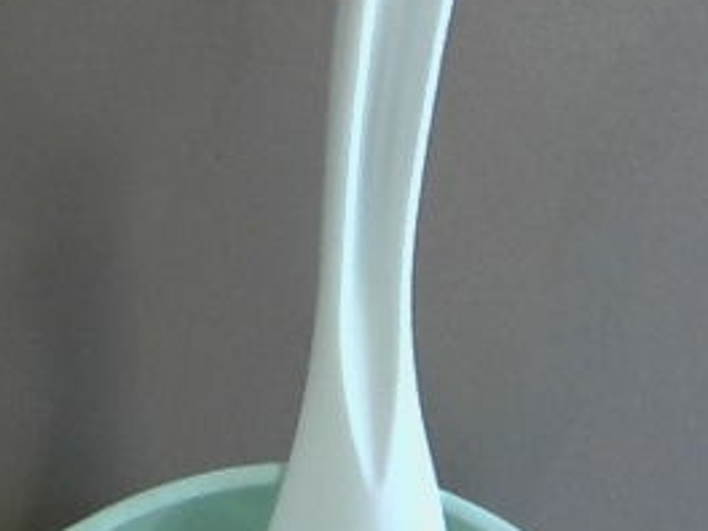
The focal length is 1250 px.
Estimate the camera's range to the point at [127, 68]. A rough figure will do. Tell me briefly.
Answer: Its depth is about 10 inches.
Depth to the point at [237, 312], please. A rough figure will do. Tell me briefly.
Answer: Roughly 10 inches.
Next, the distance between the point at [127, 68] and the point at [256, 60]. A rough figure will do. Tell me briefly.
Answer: Somewhere around 1 inch.
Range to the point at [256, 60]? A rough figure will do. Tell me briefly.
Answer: 10 inches.
